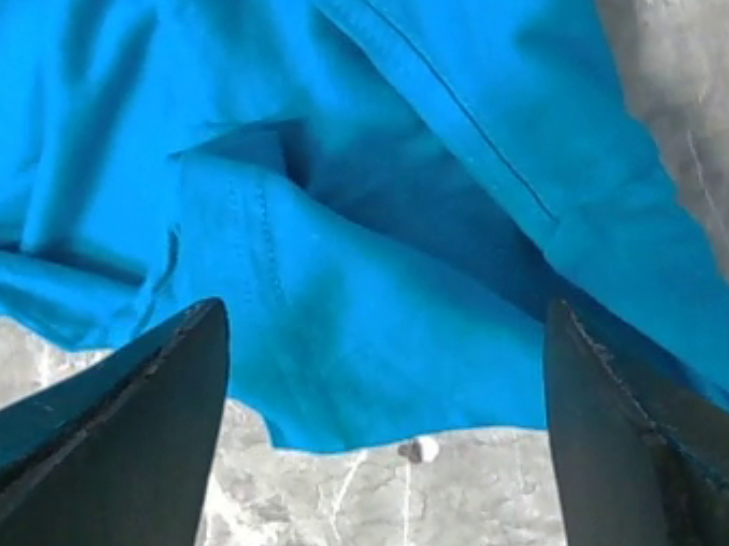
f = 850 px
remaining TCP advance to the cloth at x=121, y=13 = 116 mm
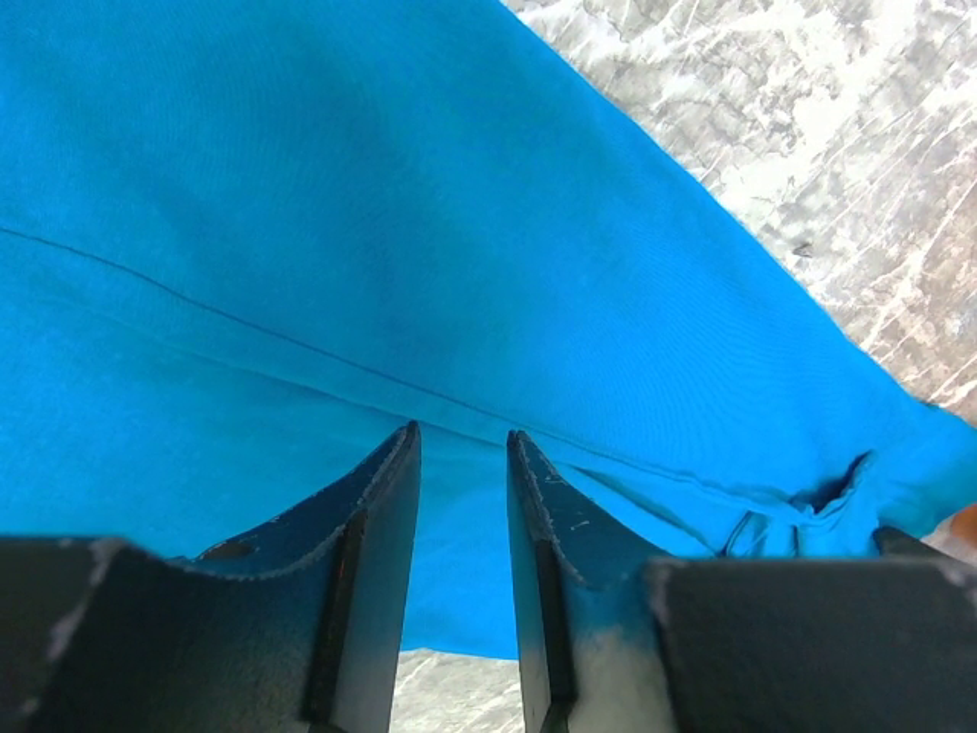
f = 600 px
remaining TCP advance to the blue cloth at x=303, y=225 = 46 mm
